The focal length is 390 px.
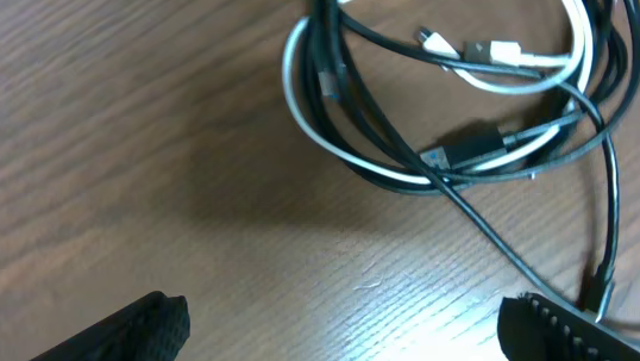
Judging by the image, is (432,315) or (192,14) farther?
(192,14)

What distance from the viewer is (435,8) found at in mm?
203

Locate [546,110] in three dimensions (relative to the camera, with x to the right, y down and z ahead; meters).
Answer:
(0.118, -0.037, 0.193)

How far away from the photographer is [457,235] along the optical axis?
0.631 feet

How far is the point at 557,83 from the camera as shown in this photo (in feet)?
0.61

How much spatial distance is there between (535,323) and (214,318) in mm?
159

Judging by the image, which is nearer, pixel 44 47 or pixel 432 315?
pixel 432 315

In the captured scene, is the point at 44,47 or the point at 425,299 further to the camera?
the point at 44,47

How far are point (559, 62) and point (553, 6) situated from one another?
0.105ft

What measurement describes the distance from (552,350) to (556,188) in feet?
0.46

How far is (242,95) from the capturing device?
0.21 meters

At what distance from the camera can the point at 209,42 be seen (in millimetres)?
212

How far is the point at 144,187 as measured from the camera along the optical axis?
208 millimetres

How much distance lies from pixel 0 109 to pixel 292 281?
18.3cm

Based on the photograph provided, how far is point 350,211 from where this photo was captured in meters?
0.20

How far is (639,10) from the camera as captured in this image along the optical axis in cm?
19.1

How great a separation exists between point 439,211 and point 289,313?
0.09m

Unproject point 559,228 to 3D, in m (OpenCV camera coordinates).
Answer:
(0.122, 0.024, 0.188)

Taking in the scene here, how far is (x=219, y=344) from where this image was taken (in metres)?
0.20

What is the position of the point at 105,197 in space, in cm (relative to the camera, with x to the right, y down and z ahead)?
(-11.2, 0.9, 20.9)

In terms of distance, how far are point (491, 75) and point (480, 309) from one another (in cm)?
12.1
